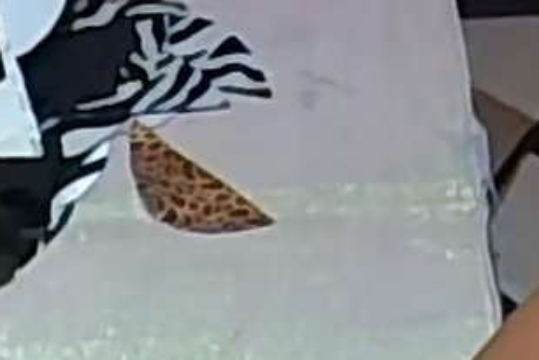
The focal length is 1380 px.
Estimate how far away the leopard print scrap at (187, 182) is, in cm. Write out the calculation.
Endpoints: (133, 129), (268, 226)
Actual size ≈ 9.4 cm
Size in pixels = √((268 - 133)² + (226 - 129)²) = 166 px
Distance = focal length · actual size / size in pixels = 1380 · 9.4 / 166 = 78.1 cm
